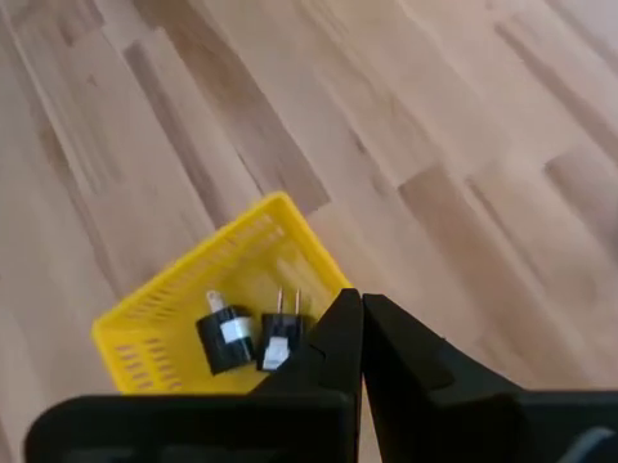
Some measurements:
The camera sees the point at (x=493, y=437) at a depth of 0.040 m.
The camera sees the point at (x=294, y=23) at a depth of 0.365 m.
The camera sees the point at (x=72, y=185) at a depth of 0.371 m.
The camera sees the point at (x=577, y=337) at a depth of 0.266 m.
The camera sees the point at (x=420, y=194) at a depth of 0.309 m.
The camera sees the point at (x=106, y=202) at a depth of 0.361 m.
